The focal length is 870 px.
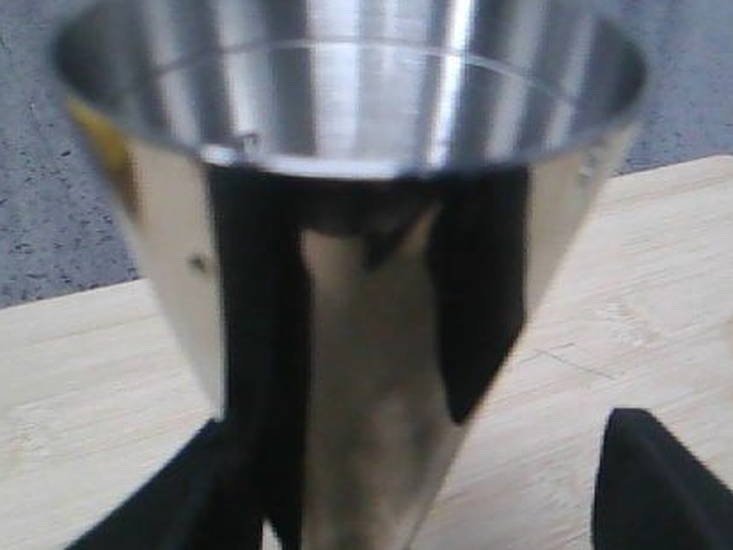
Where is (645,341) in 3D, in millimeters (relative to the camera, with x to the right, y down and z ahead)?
(72, 17, 223)

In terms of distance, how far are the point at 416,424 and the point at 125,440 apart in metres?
0.135

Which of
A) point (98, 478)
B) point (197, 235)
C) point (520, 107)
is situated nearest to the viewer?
point (197, 235)

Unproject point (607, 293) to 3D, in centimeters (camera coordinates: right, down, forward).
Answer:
(6.7, 0.5, 24.0)

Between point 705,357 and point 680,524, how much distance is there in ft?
0.473

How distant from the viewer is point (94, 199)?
0.308 metres

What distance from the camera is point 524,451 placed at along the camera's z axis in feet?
0.630

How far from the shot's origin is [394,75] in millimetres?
83

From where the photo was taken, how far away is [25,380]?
207 millimetres

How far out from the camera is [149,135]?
0.177 feet

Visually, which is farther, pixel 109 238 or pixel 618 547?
pixel 109 238

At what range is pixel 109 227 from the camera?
0.966 feet

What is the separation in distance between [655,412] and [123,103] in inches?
6.45

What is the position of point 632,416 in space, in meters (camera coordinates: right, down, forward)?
(0.033, 0.018, 0.109)

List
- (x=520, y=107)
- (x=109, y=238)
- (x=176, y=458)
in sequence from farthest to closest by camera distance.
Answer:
(x=109, y=238)
(x=176, y=458)
(x=520, y=107)

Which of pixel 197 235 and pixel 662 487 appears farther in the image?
pixel 662 487

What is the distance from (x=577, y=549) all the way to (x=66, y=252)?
182mm

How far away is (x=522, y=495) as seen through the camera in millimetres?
183

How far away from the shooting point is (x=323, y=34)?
82mm

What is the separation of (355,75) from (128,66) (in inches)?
0.84

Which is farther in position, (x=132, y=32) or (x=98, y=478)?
(x=98, y=478)

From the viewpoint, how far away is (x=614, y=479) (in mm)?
105

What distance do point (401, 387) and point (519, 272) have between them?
0.013m
